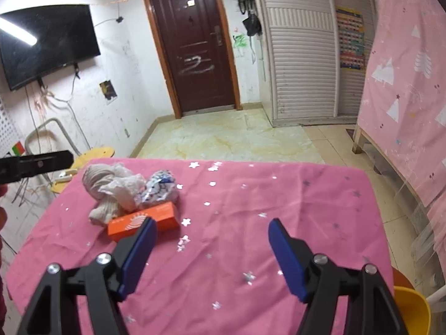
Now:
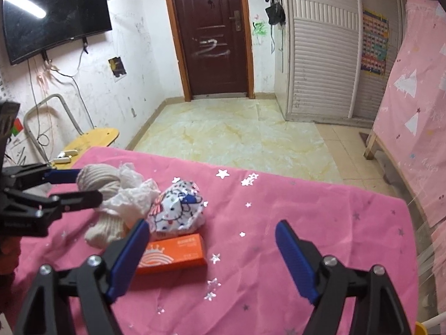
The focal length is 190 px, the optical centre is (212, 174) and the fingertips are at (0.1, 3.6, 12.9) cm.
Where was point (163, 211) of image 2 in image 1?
[147, 189]
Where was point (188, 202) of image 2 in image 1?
[164, 182]
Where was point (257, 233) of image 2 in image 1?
[219, 202]
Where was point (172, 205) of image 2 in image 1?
[153, 184]
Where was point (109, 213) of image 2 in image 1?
[106, 194]
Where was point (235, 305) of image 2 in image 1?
[201, 254]
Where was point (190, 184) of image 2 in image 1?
[166, 171]
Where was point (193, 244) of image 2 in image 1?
[167, 208]
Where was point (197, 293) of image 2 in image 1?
[172, 248]
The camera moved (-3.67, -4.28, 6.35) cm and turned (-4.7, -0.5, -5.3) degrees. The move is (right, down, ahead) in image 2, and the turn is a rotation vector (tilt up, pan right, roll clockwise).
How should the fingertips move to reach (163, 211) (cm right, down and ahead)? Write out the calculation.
In image 1: (147, 189)
Lens distortion: small
Without the rotation = (147, 189) rotated by (4.7, 0.5, 5.3) degrees = (149, 167)
Disparity in y = 167 − 211 = -44 px
Pixels from centre = 167 − 174 = -7 px
Depth = (focal length × move down − pixels from centre × move ahead) ÷ disparity = (190 × (-4.28) − (-7) × 6.35) ÷ (-44) = (-813.2 − (-44.45)) ÷ (-44) = -768.75 ÷ (-44) = 17.5 cm
Right of the camera = (x − centre x) × depth ÷ focal length = (163 − 212) × 17.5 ÷ 190 = -4.5 cm
Down from the camera = (y − centre y) × depth ÷ focal length = (211 − 174) × 17.5 ÷ 190 = 3.4 cm
Offset = (right, down, depth) − fingertips = (-4.5, 3.4, 17.5) − (0.1, 3.6, 12.9) = (-4.6, -0.2, 4.6) cm
Would the fingertips close on that exact spot? no
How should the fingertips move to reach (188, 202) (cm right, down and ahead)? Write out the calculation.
In image 1: (164, 182)
Lens distortion: small
Without the rotation = (164, 182) rotated by (4.7, 0.5, 5.3) degrees = (166, 162)
Disparity in y = 162 − 202 = -40 px
Pixels from centre = 162 − 174 = -12 px
Depth = (focal length × move down − pixels from centre × move ahead) ÷ disparity = (190 × (-4.28) − (-12) × 6.35) ÷ (-40) = (-813.2 − (-76.2)) ÷ (-40) = -737 ÷ (-40) = 18.4 cm
Right of the camera = (x − centre x) × depth ÷ focal length = (188 − 212) × 18.4 ÷ 190 = -2.3 cm
Down from the camera = (y − centre y) × depth ÷ focal length = (202 − 174) × 18.4 ÷ 190 = 2.7 cm
Offset = (right, down, depth) − fingertips = (-2.3, 2.7, 18.4) − (0.1, 3.6, 12.9) = (-2.4, -0.9, 5.5) cm
Would the fingertips close on that exact spot? no
